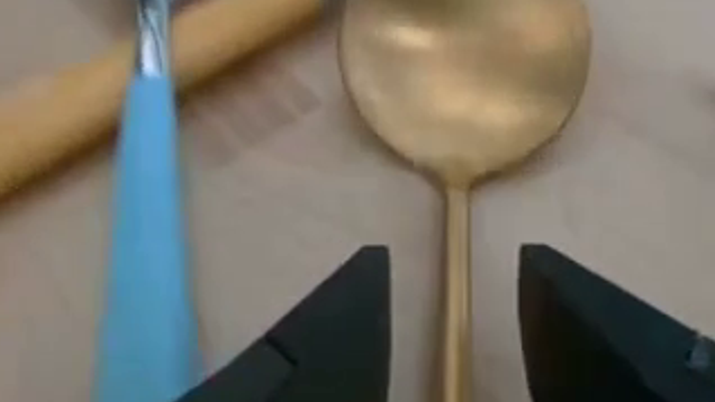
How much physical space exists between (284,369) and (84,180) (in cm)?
8.4

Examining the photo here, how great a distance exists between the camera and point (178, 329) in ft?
0.393

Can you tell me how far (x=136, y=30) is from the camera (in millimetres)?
148

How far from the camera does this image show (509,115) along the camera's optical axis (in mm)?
144

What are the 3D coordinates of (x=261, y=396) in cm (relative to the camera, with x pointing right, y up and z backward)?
(-0.8, -1.6, -6.4)

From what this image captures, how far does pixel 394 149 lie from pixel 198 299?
47 millimetres

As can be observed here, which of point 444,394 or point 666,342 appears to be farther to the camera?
point 444,394

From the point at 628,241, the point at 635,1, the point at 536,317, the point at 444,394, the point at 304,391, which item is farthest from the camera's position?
the point at 635,1

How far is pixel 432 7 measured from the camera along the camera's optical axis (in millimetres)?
146

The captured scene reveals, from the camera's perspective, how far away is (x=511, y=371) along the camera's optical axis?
4.95 inches

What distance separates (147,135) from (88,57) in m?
0.031

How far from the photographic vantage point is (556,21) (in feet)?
0.475

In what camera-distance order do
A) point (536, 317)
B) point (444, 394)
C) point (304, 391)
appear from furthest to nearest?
point (444, 394) → point (536, 317) → point (304, 391)

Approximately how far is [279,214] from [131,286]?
0.030m

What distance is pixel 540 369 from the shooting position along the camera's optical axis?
0.312 feet

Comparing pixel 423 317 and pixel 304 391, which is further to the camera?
pixel 423 317

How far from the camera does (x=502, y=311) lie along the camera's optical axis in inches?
5.16

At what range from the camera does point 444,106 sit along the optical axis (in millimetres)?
144

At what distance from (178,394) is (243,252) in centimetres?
2.8

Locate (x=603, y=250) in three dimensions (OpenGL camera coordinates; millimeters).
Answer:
(48, -9, -140)

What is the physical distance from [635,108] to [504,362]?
0.226 ft

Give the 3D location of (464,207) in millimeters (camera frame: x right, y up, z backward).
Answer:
(21, -1, -140)
